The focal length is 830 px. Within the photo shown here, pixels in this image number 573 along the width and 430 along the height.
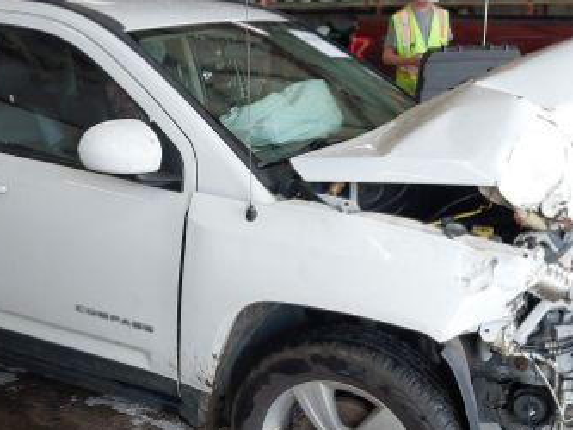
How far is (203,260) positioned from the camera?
8.69 feet

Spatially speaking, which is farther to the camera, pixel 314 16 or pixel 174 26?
pixel 314 16

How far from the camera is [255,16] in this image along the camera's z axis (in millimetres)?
3754

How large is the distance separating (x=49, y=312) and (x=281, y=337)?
0.94 meters

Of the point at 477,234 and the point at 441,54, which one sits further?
the point at 441,54

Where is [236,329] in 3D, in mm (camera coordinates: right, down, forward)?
(-162, 370, 2675)

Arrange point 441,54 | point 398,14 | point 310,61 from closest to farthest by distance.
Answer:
point 310,61
point 441,54
point 398,14

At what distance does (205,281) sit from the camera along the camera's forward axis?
266cm

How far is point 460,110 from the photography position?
2.75 m

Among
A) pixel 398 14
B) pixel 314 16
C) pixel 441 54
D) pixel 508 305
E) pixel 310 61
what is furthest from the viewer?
pixel 314 16

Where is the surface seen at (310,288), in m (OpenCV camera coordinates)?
(0.07, 0.22, 2.50)

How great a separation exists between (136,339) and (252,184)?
72cm

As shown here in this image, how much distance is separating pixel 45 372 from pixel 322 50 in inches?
73.4

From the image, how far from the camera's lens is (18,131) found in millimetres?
3043

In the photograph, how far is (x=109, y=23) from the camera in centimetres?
294

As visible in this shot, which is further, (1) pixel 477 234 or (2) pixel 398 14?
(2) pixel 398 14

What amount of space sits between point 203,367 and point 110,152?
2.55ft

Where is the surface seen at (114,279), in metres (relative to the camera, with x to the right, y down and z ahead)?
(-0.59, 0.22, 2.83)

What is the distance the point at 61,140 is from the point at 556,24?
6777 mm

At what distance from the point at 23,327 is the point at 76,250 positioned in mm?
498

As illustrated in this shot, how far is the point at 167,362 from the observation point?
2813 mm

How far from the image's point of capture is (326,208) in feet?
8.31

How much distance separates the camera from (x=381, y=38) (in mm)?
9339
